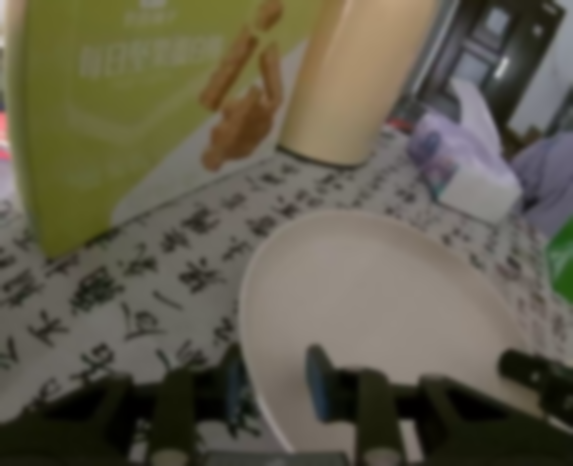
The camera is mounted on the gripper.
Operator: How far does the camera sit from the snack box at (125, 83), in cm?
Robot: 15.3 centimeters
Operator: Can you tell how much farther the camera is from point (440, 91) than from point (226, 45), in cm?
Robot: 397.5 centimeters
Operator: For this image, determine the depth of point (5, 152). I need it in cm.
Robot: 123.3 centimeters
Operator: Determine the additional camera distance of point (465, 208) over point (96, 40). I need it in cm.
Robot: 25.5 centimeters
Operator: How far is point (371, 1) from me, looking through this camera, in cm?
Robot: 25.5 centimeters
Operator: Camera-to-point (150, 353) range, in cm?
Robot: 15.8 centimeters
